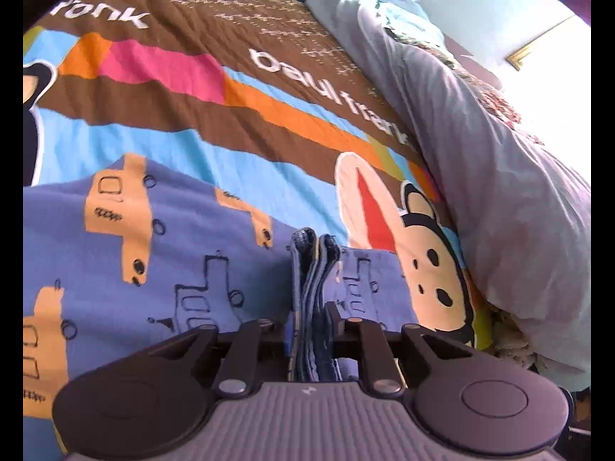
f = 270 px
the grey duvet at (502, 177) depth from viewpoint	36.9 centimetres
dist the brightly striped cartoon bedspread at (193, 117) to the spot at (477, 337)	52.6 centimetres
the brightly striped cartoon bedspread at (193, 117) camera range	19.8 centimetres
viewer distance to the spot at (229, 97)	23.9 centimetres
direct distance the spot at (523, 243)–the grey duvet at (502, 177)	12.3 centimetres
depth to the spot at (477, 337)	38.4 centimetres
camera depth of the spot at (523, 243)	33.7 centimetres
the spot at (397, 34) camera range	76.2 centimetres
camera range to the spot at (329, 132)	33.7 centimetres
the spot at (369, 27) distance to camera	59.8 centimetres
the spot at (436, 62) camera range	51.1 centimetres
